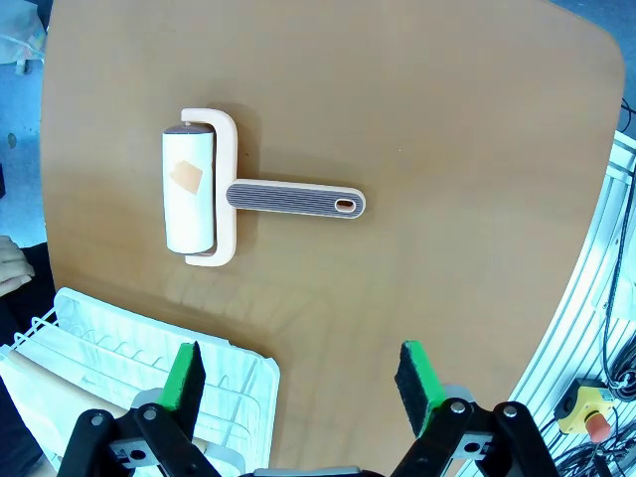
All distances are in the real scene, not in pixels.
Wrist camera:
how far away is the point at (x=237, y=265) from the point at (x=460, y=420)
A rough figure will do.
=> 29 cm
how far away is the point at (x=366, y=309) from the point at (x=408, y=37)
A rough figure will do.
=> 26 cm
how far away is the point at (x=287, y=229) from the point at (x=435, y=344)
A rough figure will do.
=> 20 cm
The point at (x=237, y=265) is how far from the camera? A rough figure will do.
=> 36 cm
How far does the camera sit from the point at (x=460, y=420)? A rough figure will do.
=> 10 cm
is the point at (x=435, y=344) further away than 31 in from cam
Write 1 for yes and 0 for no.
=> 0
